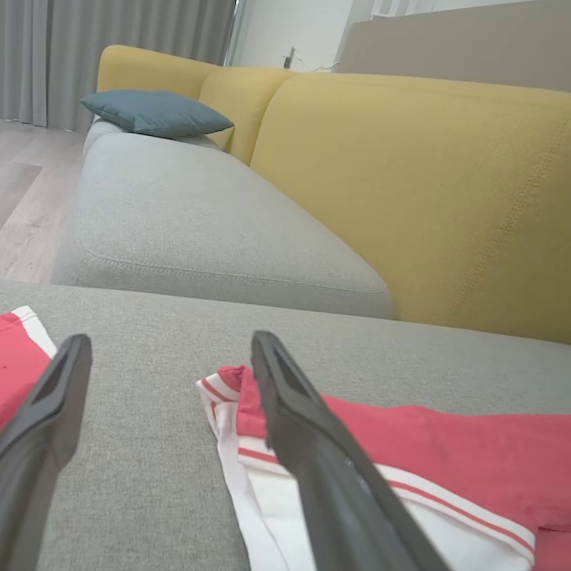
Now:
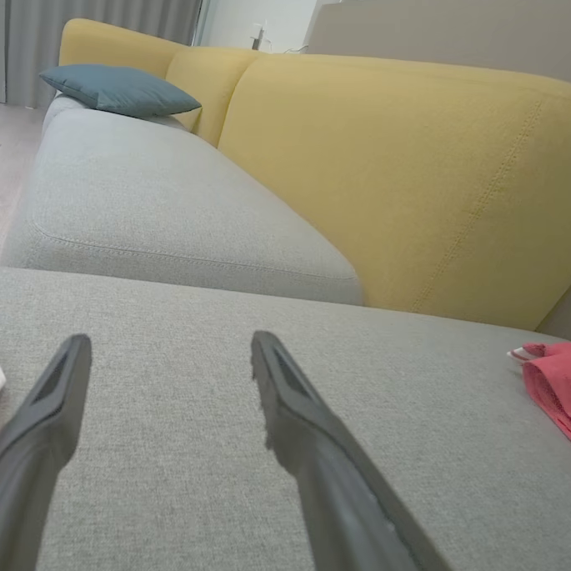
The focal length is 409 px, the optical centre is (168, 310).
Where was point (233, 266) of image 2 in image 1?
[266, 282]
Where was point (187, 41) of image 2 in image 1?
[219, 61]
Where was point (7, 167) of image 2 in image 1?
[49, 188]
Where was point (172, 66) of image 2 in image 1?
[204, 87]
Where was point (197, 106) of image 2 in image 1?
[229, 125]
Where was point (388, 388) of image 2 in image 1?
[408, 395]
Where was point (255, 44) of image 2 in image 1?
[287, 63]
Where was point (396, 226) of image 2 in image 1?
[426, 241]
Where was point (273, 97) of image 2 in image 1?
[304, 117]
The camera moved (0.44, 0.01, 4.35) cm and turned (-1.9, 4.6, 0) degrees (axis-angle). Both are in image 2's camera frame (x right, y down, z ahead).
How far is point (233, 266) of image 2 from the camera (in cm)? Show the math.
Match in image 1: (266, 282)
Lens distortion: small
With the camera's turn undone = (266, 282) rotated by (1.9, -4.6, 0) degrees = (232, 269)
Parallax in y = 269 - 266 = 3 px, too small to triangulate
Estimated depth: about 58.2 cm
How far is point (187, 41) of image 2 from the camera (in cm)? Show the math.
Match in image 1: (219, 61)
Lens distortion: small
With the camera's turn undone = (219, 61) rotated by (1.9, -4.6, 0) degrees = (187, 44)
Parallax in y = 44 - 41 = 3 px, too small to triangulate
Estimated depth: about 321.3 cm
